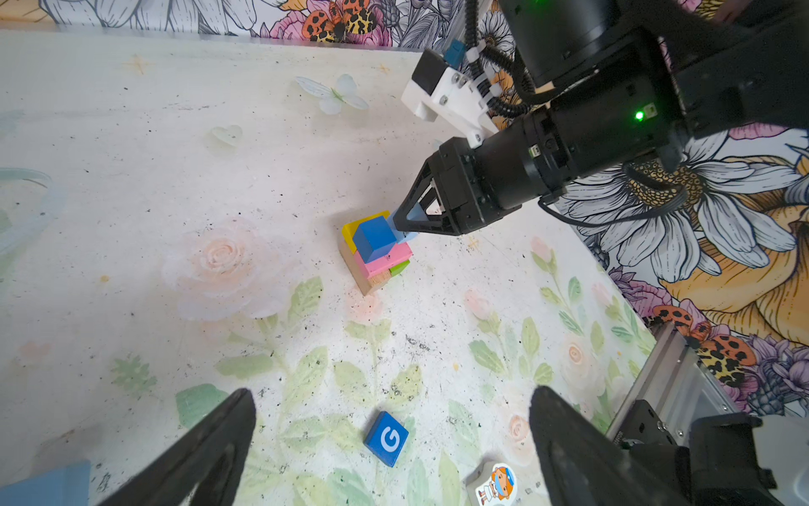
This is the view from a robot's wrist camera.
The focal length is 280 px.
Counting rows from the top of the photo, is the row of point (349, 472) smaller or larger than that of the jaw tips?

larger

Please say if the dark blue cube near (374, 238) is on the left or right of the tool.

left

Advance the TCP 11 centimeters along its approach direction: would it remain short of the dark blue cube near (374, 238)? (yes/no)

yes

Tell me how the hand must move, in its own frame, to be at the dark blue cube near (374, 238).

1.7 centimeters to the left, 3.2 centimeters down, 18.9 centimeters forward

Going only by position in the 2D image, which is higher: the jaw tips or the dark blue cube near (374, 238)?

the dark blue cube near (374, 238)

